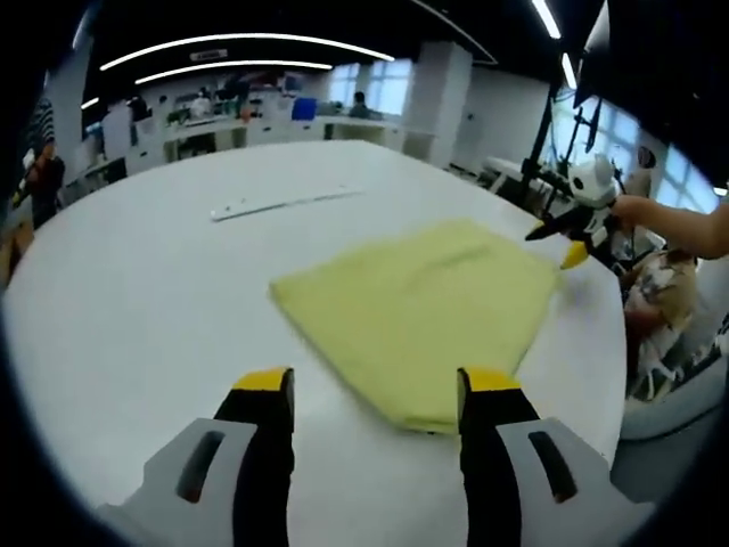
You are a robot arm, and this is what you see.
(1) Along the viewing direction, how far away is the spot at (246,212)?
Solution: That's 0.335 m.
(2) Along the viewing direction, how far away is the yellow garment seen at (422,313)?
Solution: That's 0.220 m.
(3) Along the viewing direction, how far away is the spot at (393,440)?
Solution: That's 0.129 m.
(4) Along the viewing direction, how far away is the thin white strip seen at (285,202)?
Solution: That's 0.378 m.
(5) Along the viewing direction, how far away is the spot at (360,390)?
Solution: That's 0.154 m.
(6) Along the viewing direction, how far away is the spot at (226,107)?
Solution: That's 3.562 m.
